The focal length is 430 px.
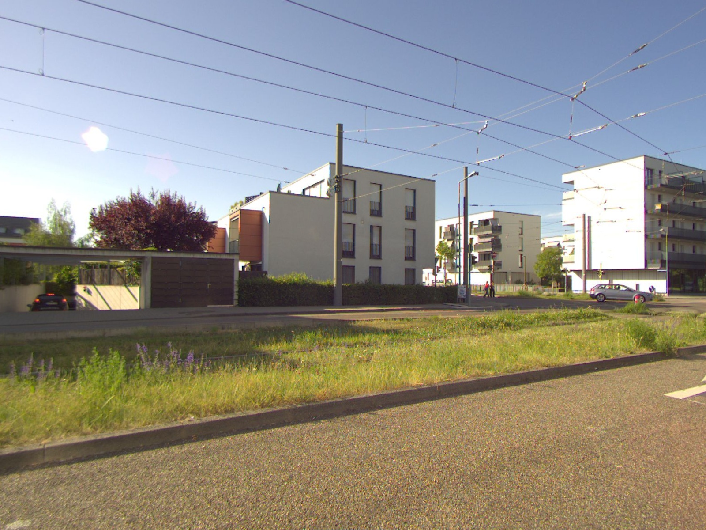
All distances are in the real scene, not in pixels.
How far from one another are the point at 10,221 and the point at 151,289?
182ft

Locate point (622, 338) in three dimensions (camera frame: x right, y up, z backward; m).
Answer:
(5.33, -1.40, -8.68)

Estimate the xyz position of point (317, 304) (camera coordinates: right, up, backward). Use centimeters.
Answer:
(-189, -197, -2280)

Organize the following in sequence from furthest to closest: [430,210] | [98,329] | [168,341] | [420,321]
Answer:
1. [430,210]
2. [420,321]
3. [98,329]
4. [168,341]

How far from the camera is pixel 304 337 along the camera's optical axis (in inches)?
390

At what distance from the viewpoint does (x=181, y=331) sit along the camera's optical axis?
11.4 m

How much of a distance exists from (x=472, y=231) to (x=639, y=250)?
95.4 ft

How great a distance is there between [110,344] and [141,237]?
20.4 meters

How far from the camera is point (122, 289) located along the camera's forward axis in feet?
84.8

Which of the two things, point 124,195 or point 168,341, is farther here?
point 124,195

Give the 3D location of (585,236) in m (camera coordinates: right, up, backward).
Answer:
(31.51, 3.74, -59.41)

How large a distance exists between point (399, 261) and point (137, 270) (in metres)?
17.6

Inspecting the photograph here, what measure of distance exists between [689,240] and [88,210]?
69.7 m

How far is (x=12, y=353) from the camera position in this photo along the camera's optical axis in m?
7.72

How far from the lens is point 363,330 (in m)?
11.2

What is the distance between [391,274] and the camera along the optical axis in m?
31.9

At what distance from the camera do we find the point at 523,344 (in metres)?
8.50

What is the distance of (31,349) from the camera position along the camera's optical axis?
8.37m

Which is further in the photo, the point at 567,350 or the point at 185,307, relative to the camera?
the point at 185,307

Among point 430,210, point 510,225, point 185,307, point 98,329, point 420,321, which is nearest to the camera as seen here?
point 98,329

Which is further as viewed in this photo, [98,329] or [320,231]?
[320,231]

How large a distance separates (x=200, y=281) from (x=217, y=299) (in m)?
1.18

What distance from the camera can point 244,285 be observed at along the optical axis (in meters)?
22.0
